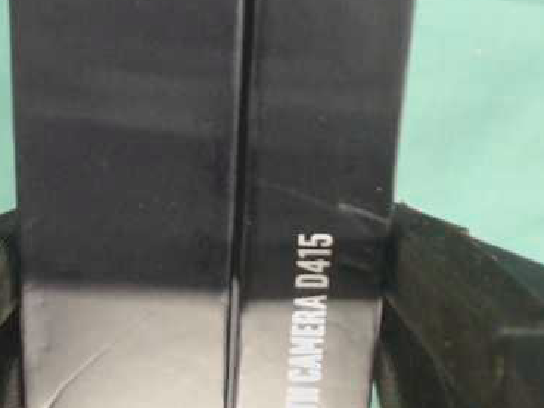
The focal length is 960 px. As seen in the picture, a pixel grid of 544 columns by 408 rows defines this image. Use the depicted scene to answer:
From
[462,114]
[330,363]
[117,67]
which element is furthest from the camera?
[462,114]

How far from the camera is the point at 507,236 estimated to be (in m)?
0.46

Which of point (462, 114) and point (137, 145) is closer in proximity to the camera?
point (137, 145)

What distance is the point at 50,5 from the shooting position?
0.11 meters

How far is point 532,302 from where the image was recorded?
0.10 m

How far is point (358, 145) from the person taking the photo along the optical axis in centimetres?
12.3

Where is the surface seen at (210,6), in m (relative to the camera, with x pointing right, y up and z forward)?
(-0.007, 0.024, 0.114)

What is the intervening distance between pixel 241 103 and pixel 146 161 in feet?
0.05

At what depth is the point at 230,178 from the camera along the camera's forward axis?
125 mm

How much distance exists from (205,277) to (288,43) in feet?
0.11

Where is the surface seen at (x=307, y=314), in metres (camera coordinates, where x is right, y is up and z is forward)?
(0.005, -0.015, 0.135)

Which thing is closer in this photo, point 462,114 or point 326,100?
point 326,100

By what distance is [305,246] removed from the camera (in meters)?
0.13

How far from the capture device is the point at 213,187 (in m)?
0.12

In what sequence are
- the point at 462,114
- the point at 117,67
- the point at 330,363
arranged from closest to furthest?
the point at 117,67 < the point at 330,363 < the point at 462,114

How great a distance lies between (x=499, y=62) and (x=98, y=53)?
0.34 metres

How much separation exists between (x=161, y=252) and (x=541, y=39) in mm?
332

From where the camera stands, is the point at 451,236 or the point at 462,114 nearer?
the point at 451,236

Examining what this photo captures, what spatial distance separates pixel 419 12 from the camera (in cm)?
41.8

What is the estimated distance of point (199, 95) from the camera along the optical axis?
0.12m

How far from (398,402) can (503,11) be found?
323mm

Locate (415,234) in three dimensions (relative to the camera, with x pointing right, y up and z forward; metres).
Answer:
(0.018, -0.004, 0.124)
